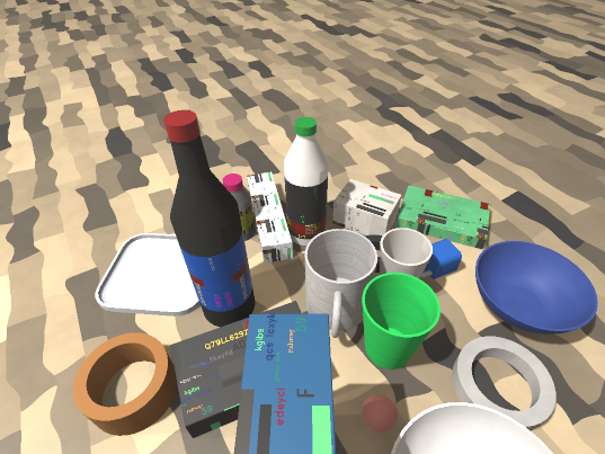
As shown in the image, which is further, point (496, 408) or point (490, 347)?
point (490, 347)

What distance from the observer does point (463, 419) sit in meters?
0.413

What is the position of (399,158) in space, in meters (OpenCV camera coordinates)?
(0.206, -0.146, 0.823)

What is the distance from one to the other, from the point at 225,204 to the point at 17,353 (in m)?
0.370

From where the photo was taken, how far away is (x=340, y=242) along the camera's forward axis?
0.539m

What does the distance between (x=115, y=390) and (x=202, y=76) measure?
0.921 meters

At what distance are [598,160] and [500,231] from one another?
13.54 inches

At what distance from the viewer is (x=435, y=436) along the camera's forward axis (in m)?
0.415

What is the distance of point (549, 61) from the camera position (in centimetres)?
117.0

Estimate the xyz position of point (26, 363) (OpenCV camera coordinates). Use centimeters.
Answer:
(-36.2, 17.9, 50.7)

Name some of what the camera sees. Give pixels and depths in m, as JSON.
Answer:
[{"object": "mug", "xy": [339, 265], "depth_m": 0.573}, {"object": "cup", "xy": [405, 251], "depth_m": 0.558}, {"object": "tray", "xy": [148, 278], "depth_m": 0.600}, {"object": "box", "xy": [365, 208], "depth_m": 0.630}]

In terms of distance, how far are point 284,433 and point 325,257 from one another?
1.097ft

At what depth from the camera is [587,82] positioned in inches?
41.86

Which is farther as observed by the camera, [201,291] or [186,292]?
[186,292]

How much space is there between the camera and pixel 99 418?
41.1 centimetres

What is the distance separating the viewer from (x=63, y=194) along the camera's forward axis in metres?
0.755

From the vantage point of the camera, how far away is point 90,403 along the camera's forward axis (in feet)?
1.383
